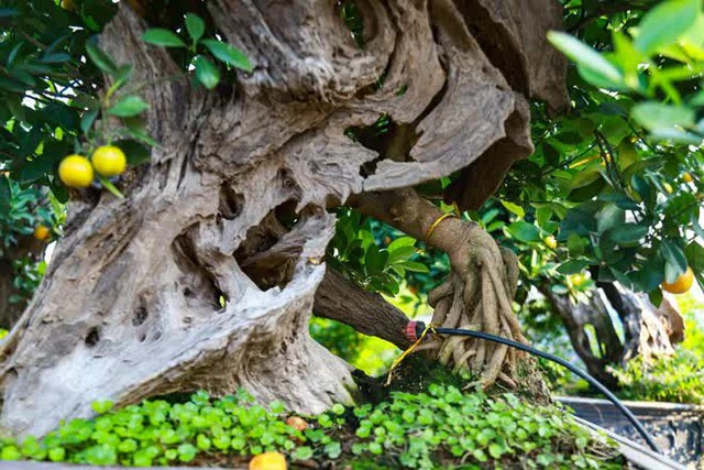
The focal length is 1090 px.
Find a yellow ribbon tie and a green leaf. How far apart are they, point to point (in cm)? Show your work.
Yellow ribbon tie: at (408, 352), depth ≈ 125.6 cm
Green leaf: at (584, 55), depth ≈ 78.3 cm
Offset across the image ≈ 28.2 cm
Depth offset = 125.6 - 78.3 = 47.3 cm
Distance = √(offset across the image² + depth offset²) = √(28.2² + 47.3²) = 55.1 cm
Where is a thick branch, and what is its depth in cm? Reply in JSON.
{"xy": [410, 216], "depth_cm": 130.0}
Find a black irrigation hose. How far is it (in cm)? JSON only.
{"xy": [561, 363], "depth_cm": 117.8}
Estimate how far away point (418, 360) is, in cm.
126.8
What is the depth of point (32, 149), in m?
1.254
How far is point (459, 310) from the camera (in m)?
1.271
